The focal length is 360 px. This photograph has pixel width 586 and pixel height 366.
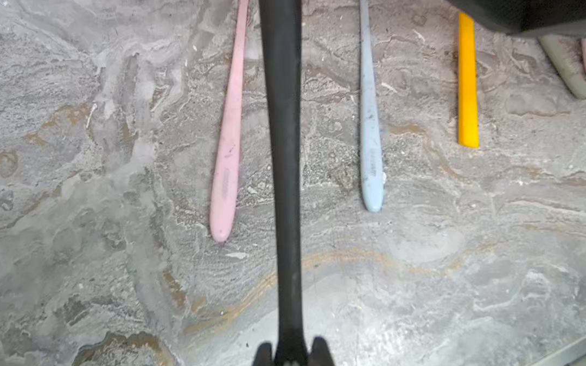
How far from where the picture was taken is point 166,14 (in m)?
0.237

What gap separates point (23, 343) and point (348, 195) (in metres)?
0.196

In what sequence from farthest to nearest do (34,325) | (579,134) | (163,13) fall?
(579,134)
(163,13)
(34,325)

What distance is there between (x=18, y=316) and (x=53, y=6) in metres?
0.170

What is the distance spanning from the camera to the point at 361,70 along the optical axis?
263mm

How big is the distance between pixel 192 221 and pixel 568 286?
0.919 ft

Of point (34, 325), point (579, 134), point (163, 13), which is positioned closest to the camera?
point (34, 325)

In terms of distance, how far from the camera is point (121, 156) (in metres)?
0.217

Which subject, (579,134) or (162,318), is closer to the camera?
(162,318)

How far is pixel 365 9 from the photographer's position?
0.886 ft

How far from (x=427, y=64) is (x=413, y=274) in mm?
150

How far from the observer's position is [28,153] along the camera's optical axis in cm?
20.6

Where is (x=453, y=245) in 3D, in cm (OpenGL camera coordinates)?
(11.4, -4.0, -26.4)

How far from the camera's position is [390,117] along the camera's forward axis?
267 mm

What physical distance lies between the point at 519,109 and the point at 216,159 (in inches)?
9.83

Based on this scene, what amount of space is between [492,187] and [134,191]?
0.254 meters

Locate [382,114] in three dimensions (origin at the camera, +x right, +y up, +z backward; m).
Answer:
(0.066, 0.048, -0.266)

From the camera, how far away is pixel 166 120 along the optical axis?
8.93 inches

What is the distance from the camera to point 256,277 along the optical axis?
0.745 feet

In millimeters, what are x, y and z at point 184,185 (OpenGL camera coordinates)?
(-67, -1, -224)

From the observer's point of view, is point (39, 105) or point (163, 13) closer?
point (39, 105)

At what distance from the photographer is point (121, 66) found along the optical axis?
0.225 m

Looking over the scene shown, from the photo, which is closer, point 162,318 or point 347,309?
point 162,318
